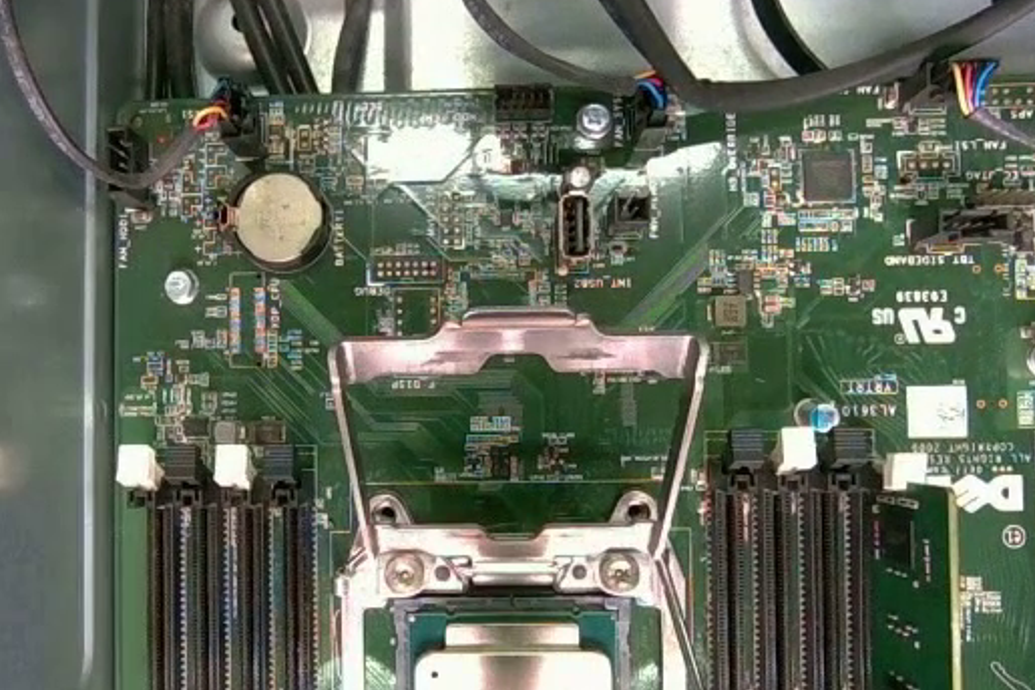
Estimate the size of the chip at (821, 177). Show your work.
Actual size ≈ 1.2 cm
Endpoints: (802, 177), (855, 177)
Size in the image = 855 - 802 = 53 px
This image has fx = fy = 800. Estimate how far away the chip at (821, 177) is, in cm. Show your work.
Depth = focal length · actual size / size in the image = 800 · 1.2 / 53 = 18.1 cm
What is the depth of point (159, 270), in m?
0.183
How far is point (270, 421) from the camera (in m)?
0.180
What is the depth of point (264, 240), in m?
0.175
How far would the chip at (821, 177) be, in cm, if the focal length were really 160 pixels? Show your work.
Depth = focal length · actual size / size in the image = 160 · 1.2 / 53 = 3.6 cm
